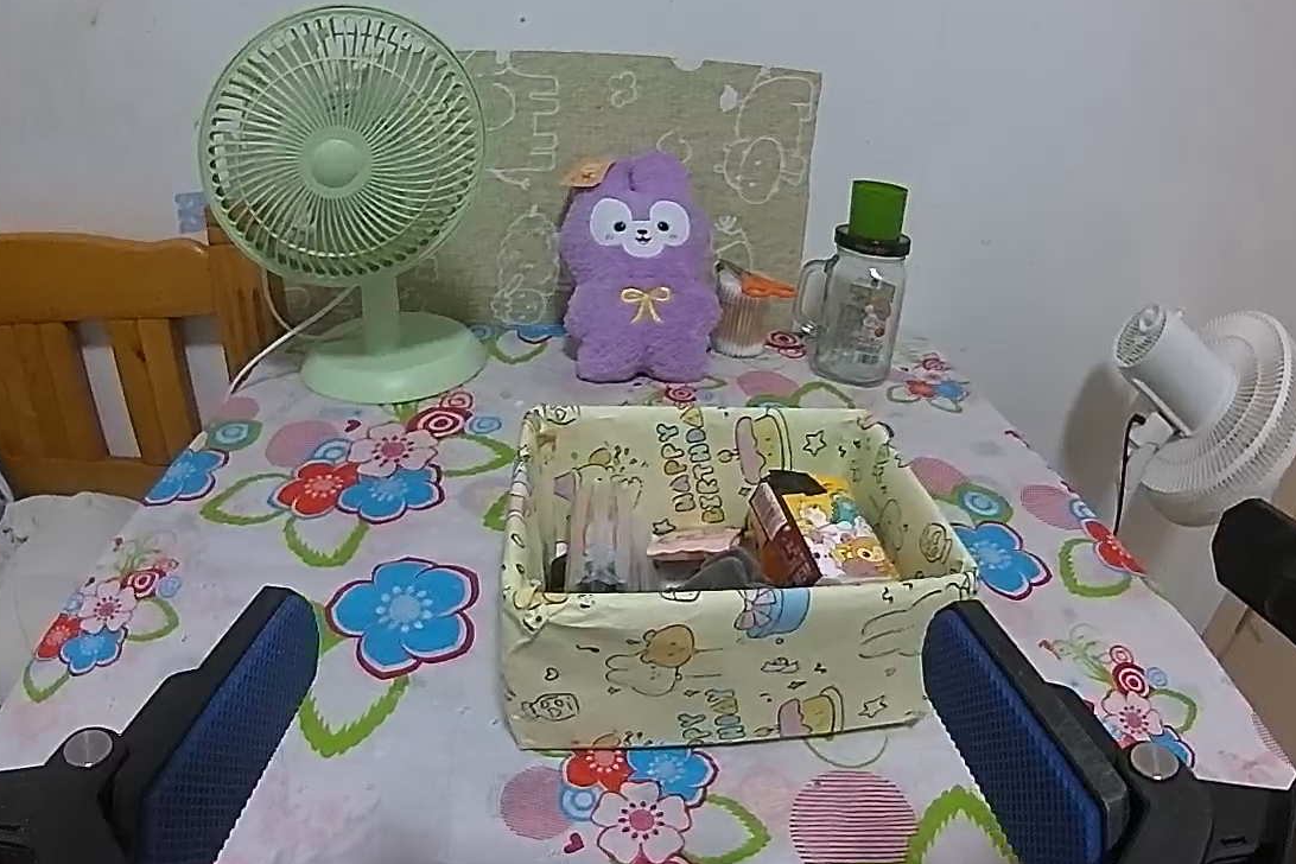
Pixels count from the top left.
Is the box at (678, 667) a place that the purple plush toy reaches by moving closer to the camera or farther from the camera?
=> closer
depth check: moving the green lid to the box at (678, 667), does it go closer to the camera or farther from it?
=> closer
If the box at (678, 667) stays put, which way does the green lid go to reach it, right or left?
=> left
